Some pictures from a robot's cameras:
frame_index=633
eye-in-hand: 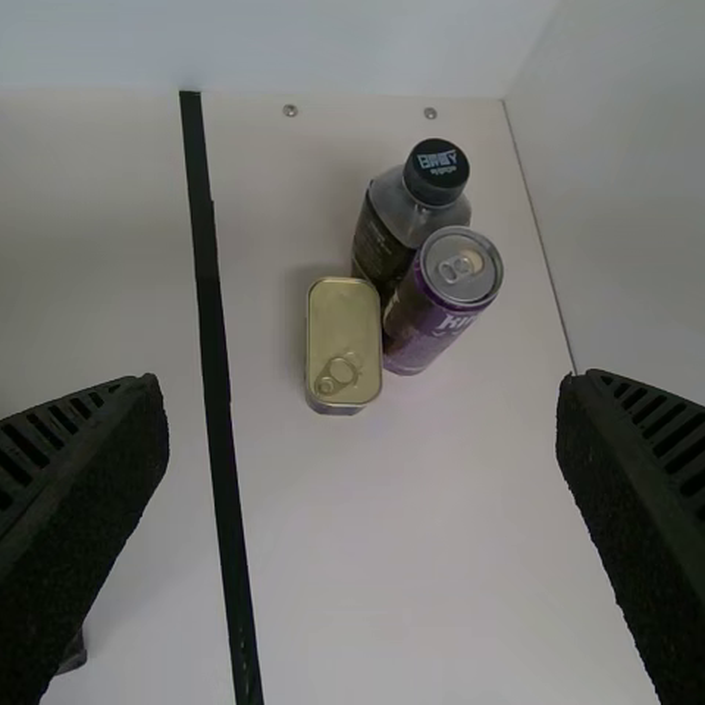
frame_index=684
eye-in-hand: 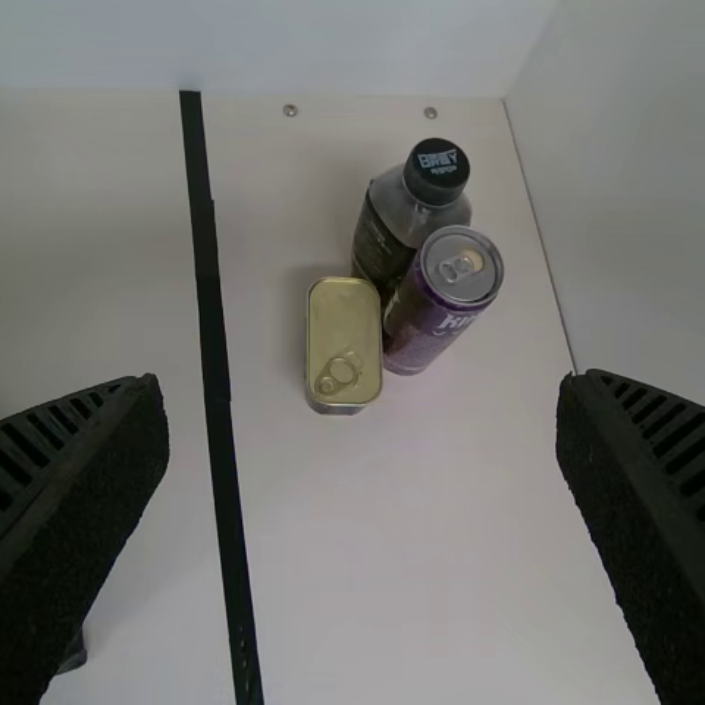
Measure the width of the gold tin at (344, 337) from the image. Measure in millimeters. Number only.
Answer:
56
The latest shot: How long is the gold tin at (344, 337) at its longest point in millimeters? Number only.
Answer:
103
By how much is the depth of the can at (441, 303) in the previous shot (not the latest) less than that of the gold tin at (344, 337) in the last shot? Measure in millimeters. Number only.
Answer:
83
